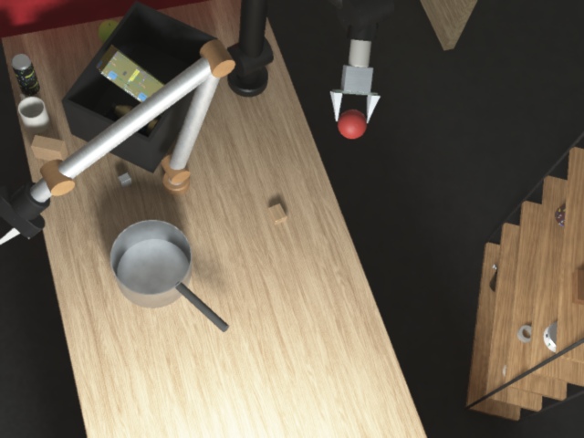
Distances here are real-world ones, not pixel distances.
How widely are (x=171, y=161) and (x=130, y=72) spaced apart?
246mm

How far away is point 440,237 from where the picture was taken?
9.257 feet

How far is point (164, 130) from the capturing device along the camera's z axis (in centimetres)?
202.7

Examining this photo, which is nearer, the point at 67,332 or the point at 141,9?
the point at 67,332

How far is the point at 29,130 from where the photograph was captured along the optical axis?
6.898ft

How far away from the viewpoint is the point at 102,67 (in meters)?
1.918

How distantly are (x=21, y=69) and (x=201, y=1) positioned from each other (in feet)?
2.186

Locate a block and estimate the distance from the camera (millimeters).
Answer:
[276,213], 2067 millimeters

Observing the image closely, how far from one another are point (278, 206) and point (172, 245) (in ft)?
1.002

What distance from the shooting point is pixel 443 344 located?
104.37 inches

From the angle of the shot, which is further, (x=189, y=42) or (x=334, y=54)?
(x=334, y=54)

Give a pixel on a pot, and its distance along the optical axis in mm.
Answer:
(156, 267), 1988 mm

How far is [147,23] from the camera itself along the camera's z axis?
7.147 feet

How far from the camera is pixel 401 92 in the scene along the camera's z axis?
3073mm

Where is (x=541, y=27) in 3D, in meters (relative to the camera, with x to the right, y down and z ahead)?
(1.084, -0.831, 3.297)

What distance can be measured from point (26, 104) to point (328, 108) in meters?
1.276

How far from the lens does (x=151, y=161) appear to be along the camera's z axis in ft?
6.695

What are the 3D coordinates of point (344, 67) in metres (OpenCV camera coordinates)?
(0.124, -0.358, 1.790)

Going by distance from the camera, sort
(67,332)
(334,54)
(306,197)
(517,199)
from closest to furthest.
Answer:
(67,332) → (306,197) → (517,199) → (334,54)
